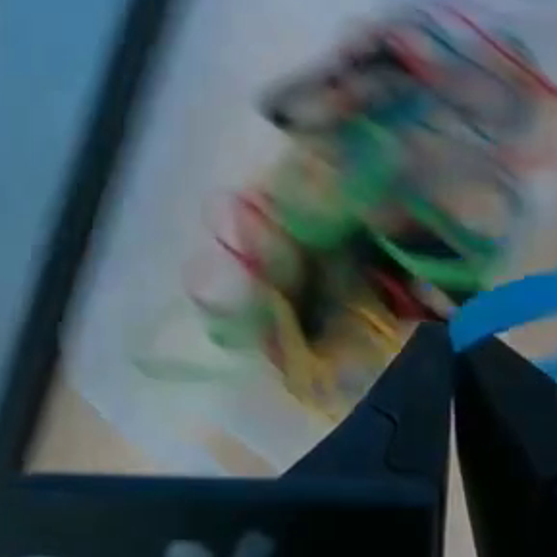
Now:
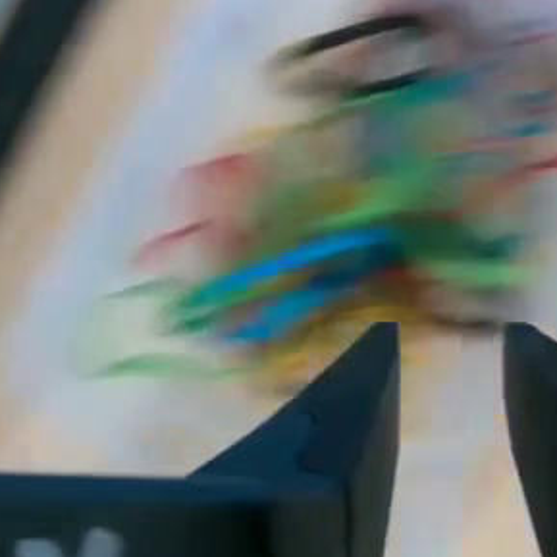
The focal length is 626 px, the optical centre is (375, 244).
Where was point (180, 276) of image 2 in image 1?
[220, 298]
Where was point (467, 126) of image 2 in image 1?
[434, 144]
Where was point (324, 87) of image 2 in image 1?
[314, 129]
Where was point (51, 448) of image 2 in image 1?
[138, 446]
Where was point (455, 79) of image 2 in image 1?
[419, 105]
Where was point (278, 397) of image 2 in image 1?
[302, 402]
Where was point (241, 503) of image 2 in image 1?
on the gripper
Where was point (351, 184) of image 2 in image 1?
[342, 207]
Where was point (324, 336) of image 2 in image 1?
[333, 344]
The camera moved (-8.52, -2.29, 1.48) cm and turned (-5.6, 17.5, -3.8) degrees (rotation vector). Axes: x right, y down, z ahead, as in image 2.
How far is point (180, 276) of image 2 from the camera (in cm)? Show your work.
Same point in image 1: (220, 298)
Lens distortion: small
Without the rotation = (220, 298) rotated by (5.6, -17.5, 3.8) degrees = (-8, 221)
Shift in x = -8 - 180 = -188 px
Pixels from centre = -8 - 375 = -383 px
Depth = (focal length · move right - pixels from centre · move ahead) / shift = (626 · (-8.52) - (-383) · 1.48) / (-188) = (-5333.52 - (-566.84)) / (-188) = -4766.68 / (-188) = 25.4 cm
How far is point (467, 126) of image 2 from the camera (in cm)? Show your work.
Same point in image 1: (434, 144)
Lens distortion: small
Without the rotation = (434, 144) rotated by (5.6, -17.5, 3.8) degrees = (249, 75)
Shift in x = 249 - 467 = -218 px
Pixels from centre = 249 - 375 = -126 px
Depth = (focal length · move right - pixels from centre · move ahead) / shift = (626 · (-8.52) - (-126) · 1.48) / (-218) = (-5333.52 - (-186.48)) / (-218) = -5147.04 / (-218) = 23.6 cm
